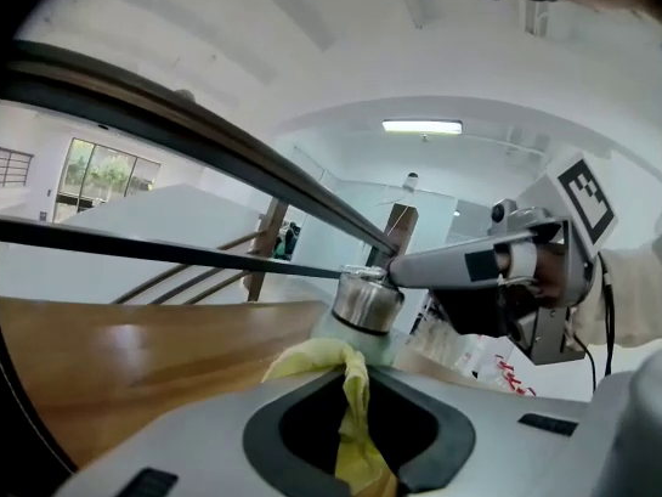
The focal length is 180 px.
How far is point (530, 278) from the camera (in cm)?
10.1
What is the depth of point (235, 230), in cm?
169.7
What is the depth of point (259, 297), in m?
2.144
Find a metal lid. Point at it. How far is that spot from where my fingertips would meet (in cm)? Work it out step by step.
Where the fingertips would meet: pixel (372, 359), depth ≈ 11.0 cm
Metal lid: pixel (368, 300), depth ≈ 12.6 cm
Ahead = object depth − fingertip depth = 12.6 − 11.0 = 1.6 cm
Right of the fingertips ≈ -0.2 cm
Down from the fingertips ≈ -3.5 cm
Straight-line distance = √(ahead² + right² + down²) = √(1.6² + (-0.2)² + (-3.5)²) = 3.9 cm
